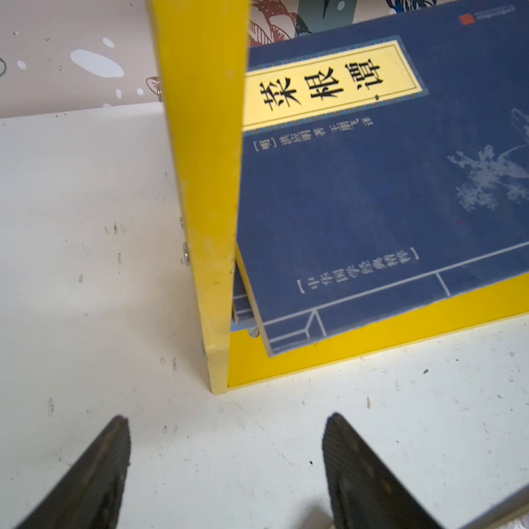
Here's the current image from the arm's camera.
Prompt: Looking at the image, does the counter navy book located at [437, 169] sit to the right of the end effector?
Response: yes

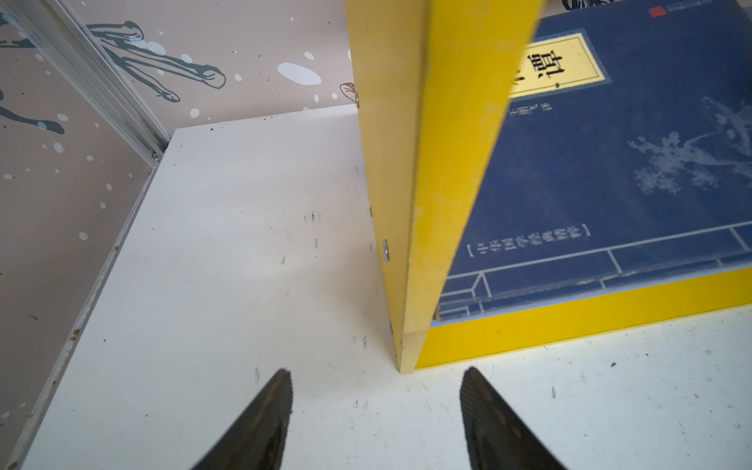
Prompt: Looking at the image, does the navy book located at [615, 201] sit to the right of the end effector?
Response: yes

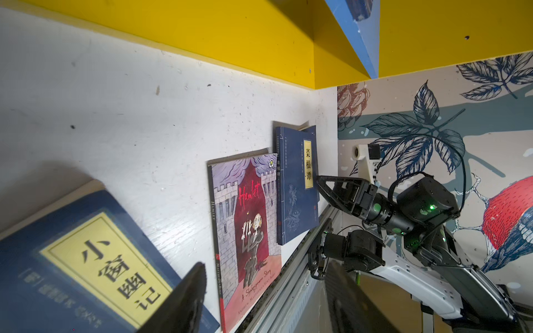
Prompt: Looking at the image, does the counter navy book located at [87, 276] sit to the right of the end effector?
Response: no

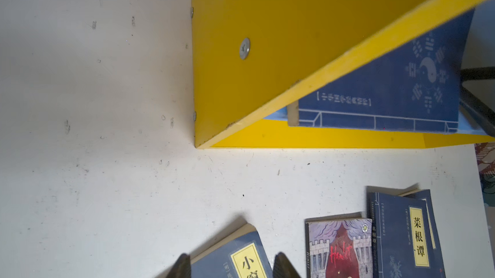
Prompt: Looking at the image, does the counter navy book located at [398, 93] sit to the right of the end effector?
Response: yes

